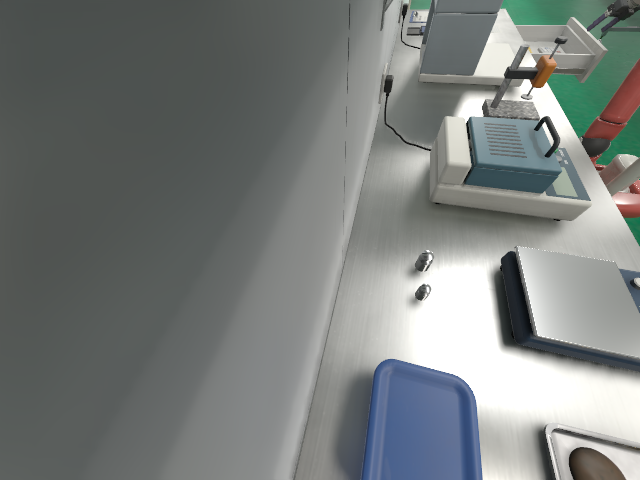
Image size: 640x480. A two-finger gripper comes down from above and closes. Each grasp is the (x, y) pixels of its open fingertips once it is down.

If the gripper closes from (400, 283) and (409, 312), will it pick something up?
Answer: No

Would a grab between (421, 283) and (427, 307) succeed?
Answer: Yes

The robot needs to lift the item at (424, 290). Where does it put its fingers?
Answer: [[411, 295], [432, 294]]

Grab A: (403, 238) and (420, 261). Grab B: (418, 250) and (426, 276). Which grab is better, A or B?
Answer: B

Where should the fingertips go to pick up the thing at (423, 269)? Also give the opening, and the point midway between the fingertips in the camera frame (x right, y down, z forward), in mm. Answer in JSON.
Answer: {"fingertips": [[413, 257], [434, 268]], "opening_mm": 47, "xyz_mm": [220, 49, 516]}

